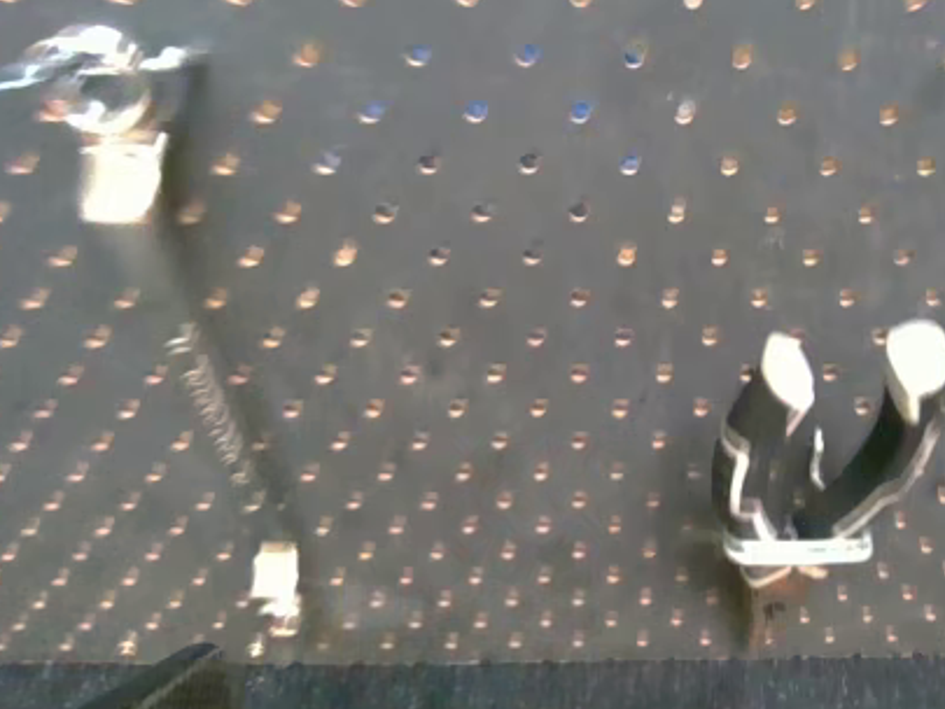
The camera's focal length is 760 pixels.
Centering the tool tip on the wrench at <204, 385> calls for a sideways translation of 122 mm to the left.
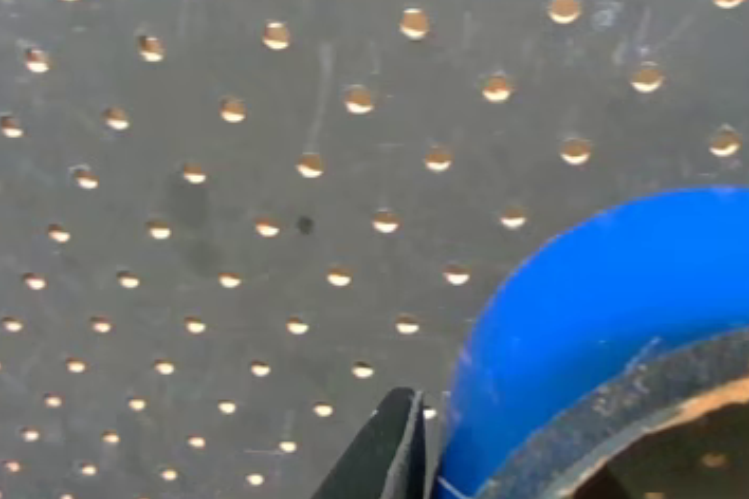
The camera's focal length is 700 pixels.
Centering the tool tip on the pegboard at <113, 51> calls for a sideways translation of 75 mm to the left.
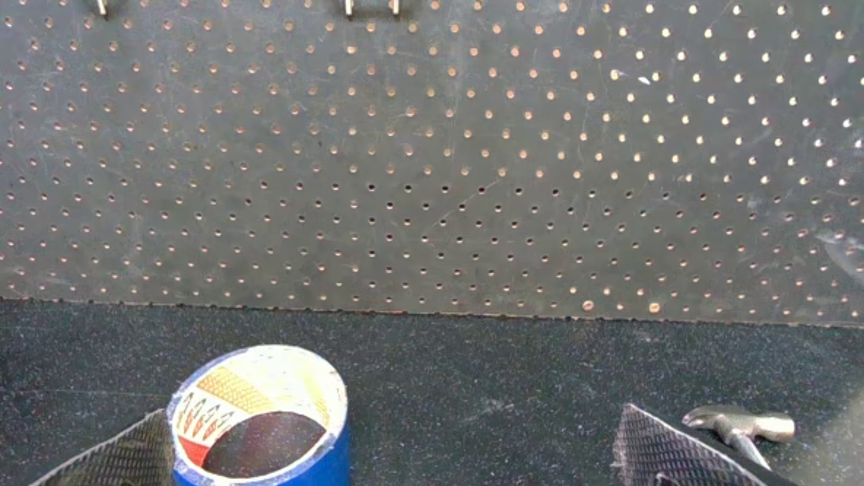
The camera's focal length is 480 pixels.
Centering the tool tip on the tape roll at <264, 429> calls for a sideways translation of 80 mm to the left.
